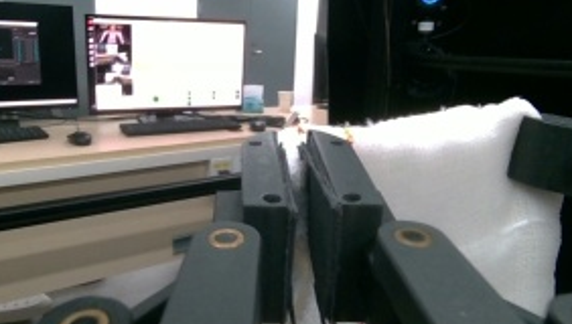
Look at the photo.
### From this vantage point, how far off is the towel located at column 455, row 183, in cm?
16.4 centimeters

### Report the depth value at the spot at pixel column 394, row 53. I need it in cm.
135.9 centimeters

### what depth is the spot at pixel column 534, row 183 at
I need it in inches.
6.4 inches

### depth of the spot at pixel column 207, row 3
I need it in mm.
4425 millimeters

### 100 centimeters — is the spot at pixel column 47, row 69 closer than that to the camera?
No

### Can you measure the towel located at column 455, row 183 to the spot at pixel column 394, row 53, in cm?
127.0 centimeters

